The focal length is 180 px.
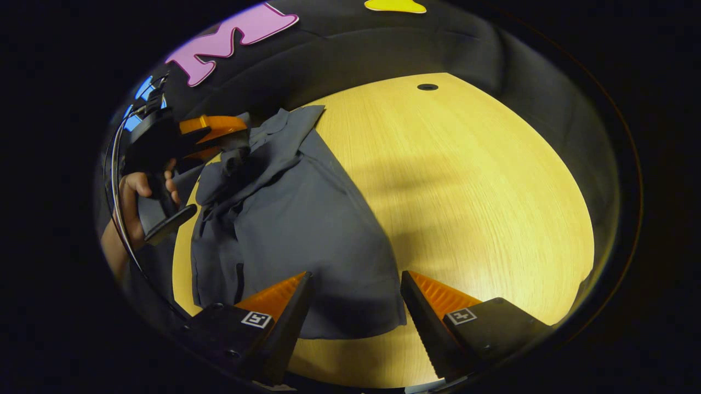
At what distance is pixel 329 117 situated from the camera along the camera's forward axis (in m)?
0.397

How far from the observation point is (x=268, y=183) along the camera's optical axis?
31.7cm

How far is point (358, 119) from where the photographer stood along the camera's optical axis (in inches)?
13.64

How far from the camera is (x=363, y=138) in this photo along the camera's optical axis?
0.993ft

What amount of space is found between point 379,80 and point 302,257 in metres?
0.579

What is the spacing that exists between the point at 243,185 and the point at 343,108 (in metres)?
0.321

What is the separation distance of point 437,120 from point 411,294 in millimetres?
309

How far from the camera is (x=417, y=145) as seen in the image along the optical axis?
0.249 metres

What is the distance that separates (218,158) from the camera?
0.591 metres

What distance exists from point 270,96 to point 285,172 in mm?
344

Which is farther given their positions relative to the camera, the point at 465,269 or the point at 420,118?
the point at 420,118

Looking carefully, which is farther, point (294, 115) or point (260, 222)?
point (294, 115)

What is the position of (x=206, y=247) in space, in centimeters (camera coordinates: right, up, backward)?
(-32.3, -12.6, -27.9)

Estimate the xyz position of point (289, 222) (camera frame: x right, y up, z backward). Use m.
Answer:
(-0.088, -0.042, -0.241)

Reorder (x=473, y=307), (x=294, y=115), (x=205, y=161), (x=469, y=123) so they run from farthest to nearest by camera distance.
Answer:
(x=205, y=161), (x=294, y=115), (x=469, y=123), (x=473, y=307)

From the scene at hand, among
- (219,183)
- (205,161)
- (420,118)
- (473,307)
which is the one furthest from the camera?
(205,161)

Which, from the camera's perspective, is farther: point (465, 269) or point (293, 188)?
point (293, 188)

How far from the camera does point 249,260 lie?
0.707 ft

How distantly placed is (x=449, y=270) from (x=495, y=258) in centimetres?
5.6

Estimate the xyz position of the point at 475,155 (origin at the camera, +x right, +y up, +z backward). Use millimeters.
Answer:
(180, 69, -202)

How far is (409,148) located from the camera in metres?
0.251

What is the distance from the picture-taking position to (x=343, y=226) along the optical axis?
0.212 meters

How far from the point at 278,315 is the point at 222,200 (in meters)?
0.364
